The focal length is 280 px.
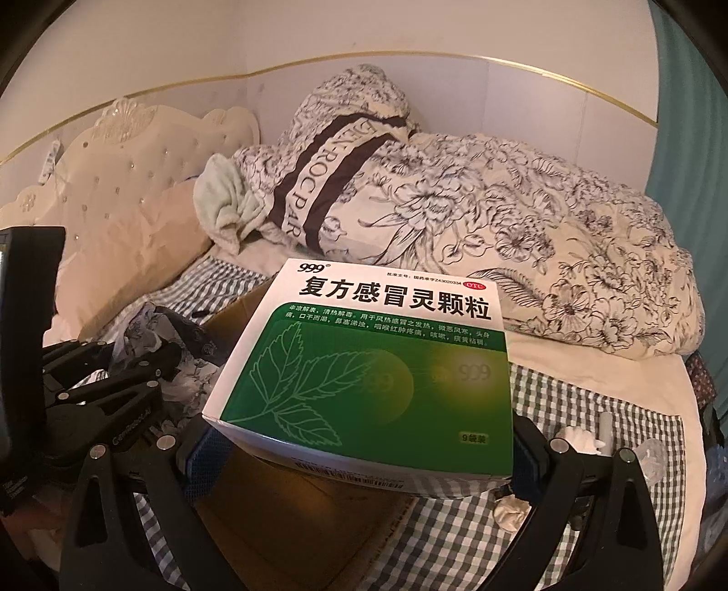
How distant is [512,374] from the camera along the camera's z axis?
0.372 metres

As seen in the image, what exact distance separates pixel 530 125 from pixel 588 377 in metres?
0.927

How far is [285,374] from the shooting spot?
3.20 inches

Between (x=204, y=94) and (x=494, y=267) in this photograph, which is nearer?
(x=494, y=267)

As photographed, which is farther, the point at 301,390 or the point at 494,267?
the point at 494,267

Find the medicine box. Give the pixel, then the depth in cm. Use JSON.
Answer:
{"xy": [377, 364], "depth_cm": 8.3}

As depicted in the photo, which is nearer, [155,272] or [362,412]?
[362,412]

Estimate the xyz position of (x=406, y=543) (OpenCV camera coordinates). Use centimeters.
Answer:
(4.4, 24.2, 20.7)

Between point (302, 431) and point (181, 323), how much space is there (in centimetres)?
16.3

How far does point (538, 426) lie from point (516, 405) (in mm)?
47

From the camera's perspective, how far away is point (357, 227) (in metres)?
0.454

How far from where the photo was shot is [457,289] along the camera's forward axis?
102mm

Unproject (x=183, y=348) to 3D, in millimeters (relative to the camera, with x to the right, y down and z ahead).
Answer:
(-131, 31, 173)

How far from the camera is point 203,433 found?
0.073 metres

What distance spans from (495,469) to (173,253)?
693mm

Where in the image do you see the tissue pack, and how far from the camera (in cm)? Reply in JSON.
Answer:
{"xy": [203, 345], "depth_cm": 18.4}

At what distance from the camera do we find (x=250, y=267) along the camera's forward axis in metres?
0.599

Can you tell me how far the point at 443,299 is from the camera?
99mm

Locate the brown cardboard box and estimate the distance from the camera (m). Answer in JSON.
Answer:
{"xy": [273, 523], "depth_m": 0.217}

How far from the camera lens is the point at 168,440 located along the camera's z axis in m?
0.067
